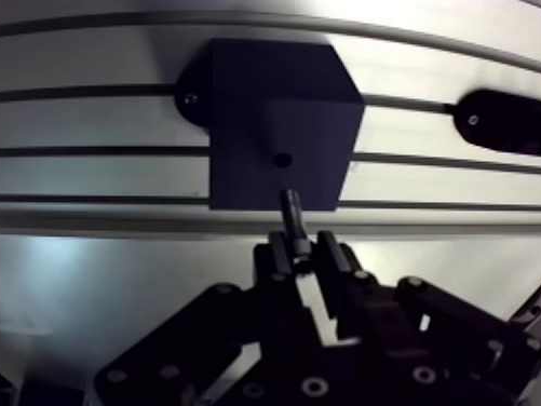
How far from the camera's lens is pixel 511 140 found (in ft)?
0.85

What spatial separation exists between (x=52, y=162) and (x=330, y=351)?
0.865 ft

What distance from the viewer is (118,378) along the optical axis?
0.285 feet

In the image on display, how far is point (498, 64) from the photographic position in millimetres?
254

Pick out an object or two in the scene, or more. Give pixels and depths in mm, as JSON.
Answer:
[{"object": "small black fixture", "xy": [508, 122], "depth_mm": 266}, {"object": "table", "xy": [43, 282], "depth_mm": 369}, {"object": "dark block", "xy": [259, 107], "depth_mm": 190}]

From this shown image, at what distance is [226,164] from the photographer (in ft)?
0.69

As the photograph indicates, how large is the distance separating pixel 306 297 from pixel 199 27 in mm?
294

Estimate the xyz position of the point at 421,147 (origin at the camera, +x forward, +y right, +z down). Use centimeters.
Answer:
(30.4, 11.8, -4.3)

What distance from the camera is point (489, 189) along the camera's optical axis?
346 mm

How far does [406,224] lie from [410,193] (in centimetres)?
4.2

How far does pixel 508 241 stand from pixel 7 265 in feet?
1.69

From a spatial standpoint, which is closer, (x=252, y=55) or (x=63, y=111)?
(x=252, y=55)

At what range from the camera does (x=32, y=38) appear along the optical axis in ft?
0.69

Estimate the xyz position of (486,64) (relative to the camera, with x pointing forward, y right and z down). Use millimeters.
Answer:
(254, 156, -98)

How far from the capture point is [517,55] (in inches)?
10.14

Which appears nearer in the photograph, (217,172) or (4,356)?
(217,172)

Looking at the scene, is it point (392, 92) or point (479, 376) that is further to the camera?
point (392, 92)

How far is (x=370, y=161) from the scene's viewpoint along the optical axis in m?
0.31
